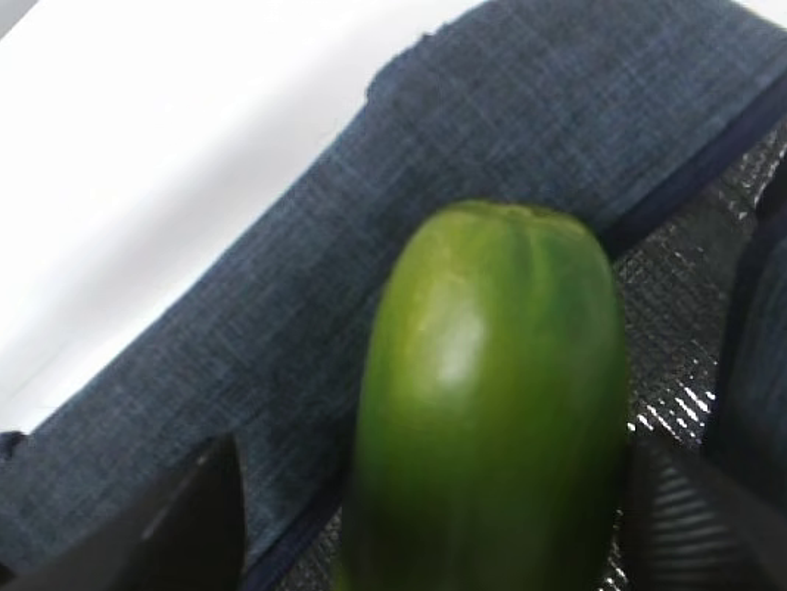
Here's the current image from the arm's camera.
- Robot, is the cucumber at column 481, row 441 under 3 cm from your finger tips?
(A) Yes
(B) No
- A
